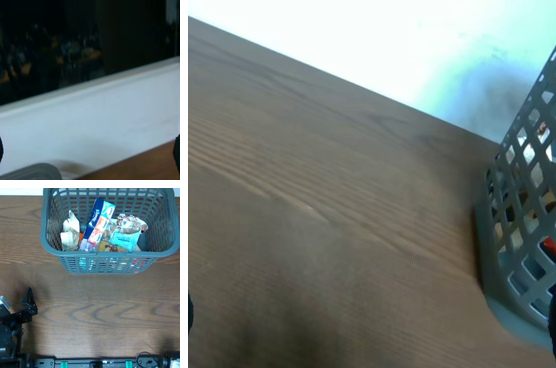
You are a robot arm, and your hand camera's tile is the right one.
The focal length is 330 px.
[request] For the log: distance between the basket seen at (x=529, y=255) and the surface at (x=352, y=145) (millimeters)?
[reply] 253 mm.
[request] is the basket seen at (x=529, y=255) nearer to camera compared to the surface at (x=434, y=106)
Return a boolean.
[reply] True
[request] Quick sanity check: the surface at (x=356, y=344) more than 300 mm out from the camera? Return a boolean.
[reply] False
[request] Depth estimate for the surface at (x=342, y=344), please. Give it in millimeters.
[reply] 241 mm.
[request] Measure how far the surface at (x=248, y=272) and the surface at (x=342, y=344) are from each other. Give it in millimeters.
[reply] 90 mm.
[request] Estimate how far from the lens the surface at (x=204, y=220) is. Give it in millimeters.
[reply] 274 mm.
[request] The surface at (x=352, y=145) — depth (millimeters)?
[reply] 443 mm.
[request] I'm wondering how far the surface at (x=225, y=18) is from the surface at (x=204, y=220). Give it in millimeters.
[reply] 455 mm.
